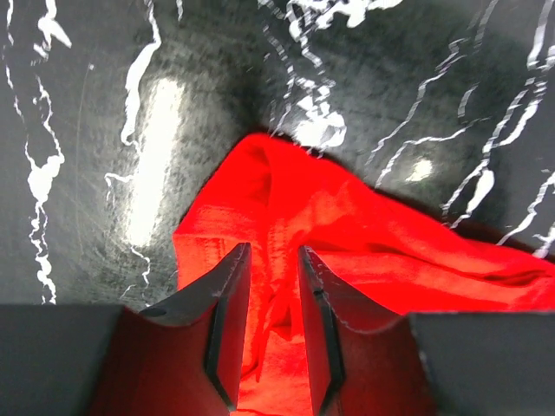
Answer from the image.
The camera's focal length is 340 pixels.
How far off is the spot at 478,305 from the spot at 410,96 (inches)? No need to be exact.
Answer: 5 in.
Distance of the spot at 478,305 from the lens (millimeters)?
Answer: 212 mm.
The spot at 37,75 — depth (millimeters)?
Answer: 150 mm.
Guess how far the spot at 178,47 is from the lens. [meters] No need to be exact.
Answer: 0.15 m.
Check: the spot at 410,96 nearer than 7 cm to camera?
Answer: Nope.
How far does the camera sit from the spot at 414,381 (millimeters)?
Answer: 35 mm.
